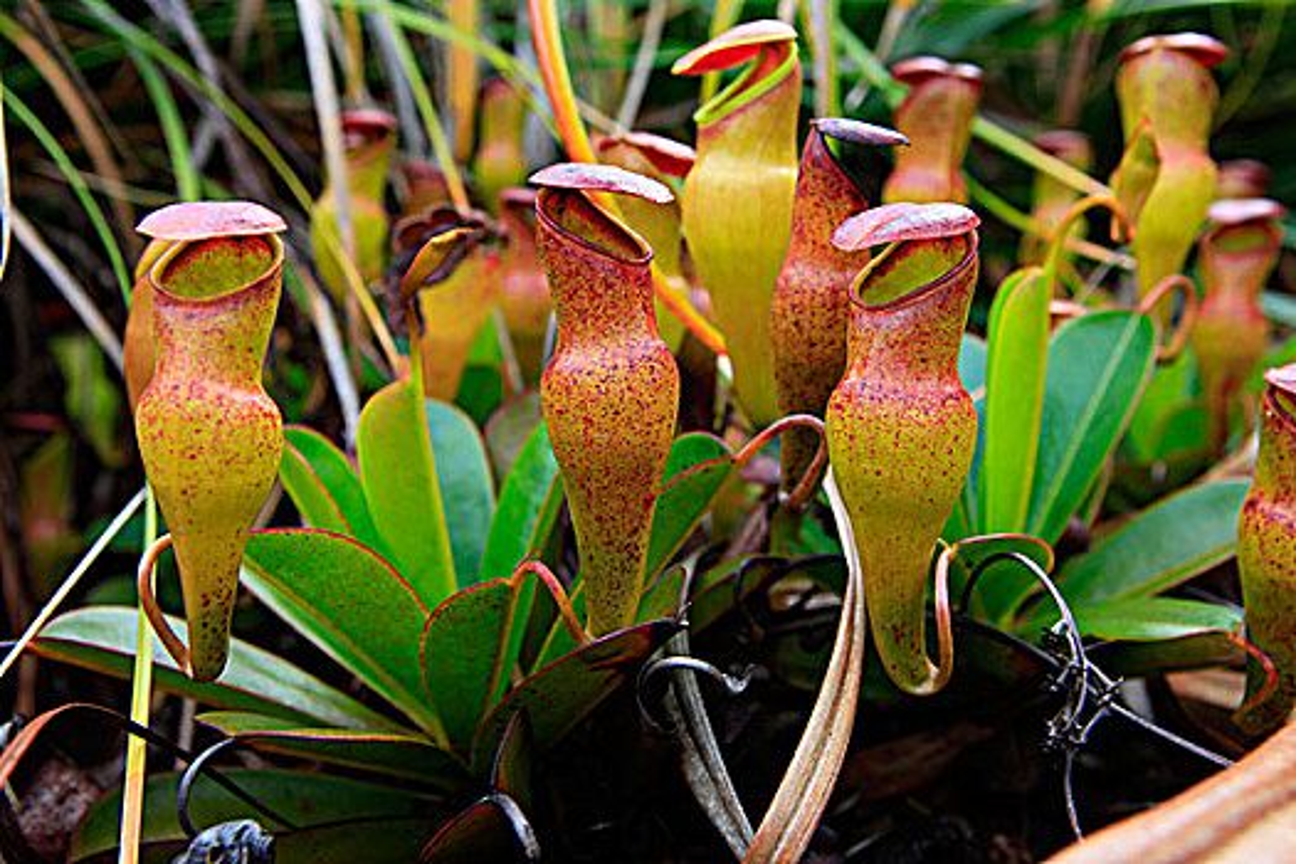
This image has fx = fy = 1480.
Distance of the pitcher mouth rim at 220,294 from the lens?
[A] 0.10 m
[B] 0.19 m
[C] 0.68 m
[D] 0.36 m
[D]
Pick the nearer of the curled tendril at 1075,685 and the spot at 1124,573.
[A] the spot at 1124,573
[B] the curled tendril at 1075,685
[B]
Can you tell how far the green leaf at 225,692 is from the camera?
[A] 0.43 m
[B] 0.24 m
[A]
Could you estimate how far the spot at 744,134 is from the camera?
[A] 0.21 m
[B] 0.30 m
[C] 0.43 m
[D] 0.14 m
[C]
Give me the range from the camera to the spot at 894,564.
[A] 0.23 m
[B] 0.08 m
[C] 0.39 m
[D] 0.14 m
[C]
